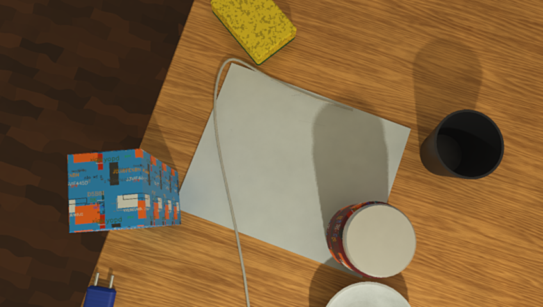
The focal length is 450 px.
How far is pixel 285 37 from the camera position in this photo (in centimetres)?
60.1

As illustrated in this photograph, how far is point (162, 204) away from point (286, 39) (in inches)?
11.06

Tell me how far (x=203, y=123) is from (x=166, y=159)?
0.069m

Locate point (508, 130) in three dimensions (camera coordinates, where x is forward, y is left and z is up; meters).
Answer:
(0.624, -0.330, 0.032)

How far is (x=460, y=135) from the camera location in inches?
23.64

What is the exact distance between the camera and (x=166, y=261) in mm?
581

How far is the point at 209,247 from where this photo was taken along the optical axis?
0.585 meters

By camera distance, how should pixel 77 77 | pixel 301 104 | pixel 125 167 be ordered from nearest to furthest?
pixel 125 167
pixel 301 104
pixel 77 77

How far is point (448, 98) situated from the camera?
2.060 feet

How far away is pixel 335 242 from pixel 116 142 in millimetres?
894

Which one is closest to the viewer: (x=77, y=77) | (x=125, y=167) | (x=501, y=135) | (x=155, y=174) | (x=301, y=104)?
(x=125, y=167)

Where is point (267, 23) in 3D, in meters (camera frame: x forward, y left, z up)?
(0.603, 0.005, 0.175)

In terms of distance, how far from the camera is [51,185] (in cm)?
121.7

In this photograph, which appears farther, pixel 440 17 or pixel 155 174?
pixel 440 17

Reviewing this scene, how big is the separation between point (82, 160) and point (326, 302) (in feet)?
1.161

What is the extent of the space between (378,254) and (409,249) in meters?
0.034

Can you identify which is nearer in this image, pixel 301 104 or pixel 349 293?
pixel 349 293

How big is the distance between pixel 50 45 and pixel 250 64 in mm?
904

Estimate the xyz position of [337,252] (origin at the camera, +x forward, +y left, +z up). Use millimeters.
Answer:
(518, -77, -114)

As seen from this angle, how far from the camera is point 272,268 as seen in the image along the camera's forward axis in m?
0.584

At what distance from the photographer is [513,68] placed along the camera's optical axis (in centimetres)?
63.8

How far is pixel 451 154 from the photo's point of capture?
612 mm

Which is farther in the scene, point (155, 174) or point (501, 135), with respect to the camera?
point (501, 135)
